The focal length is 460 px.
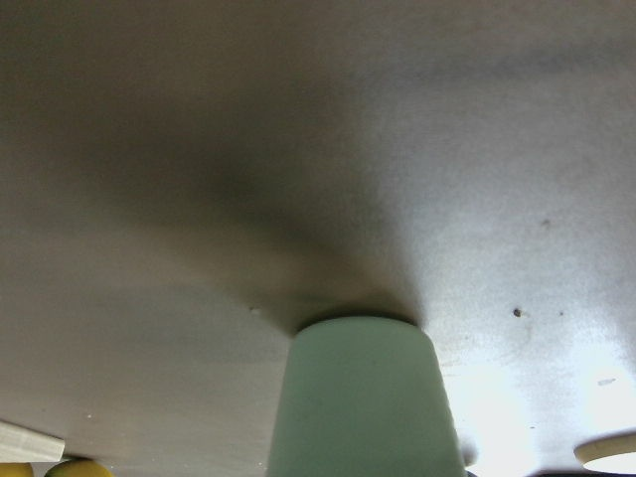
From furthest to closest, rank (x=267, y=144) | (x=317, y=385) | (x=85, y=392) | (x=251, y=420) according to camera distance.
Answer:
(x=251, y=420), (x=85, y=392), (x=317, y=385), (x=267, y=144)

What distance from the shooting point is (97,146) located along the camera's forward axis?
9.9 centimetres

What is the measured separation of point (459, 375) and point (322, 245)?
13.5cm

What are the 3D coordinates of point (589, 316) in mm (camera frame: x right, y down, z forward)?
(99, 29, 168)

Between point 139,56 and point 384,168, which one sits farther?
point 384,168

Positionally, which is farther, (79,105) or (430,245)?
(430,245)

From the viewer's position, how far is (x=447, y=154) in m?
0.100

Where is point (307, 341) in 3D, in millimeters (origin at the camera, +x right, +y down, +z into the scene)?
(-4, 38, 169)

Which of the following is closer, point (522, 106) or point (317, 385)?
point (522, 106)

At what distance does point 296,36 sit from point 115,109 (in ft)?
0.130

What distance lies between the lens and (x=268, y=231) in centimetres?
12.5

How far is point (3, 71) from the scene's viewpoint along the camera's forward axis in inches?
3.28

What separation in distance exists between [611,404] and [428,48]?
280 mm

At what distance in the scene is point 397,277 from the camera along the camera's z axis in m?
0.146

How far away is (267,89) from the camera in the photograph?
86mm

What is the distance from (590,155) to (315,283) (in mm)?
85

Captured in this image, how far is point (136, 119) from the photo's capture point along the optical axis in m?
0.093

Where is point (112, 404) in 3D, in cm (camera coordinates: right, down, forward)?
(-12.8, 10.4, 28.5)

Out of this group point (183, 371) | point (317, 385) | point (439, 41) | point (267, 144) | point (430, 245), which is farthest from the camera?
point (183, 371)

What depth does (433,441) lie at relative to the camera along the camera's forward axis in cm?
14.1

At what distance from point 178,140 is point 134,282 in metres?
0.071

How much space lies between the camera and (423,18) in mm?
74
